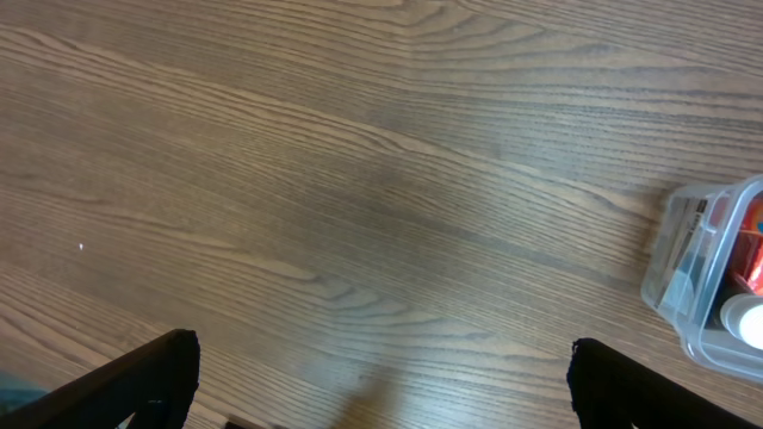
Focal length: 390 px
Q: how far are the fingertips from the container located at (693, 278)?
A: 28.2 centimetres, roughly.
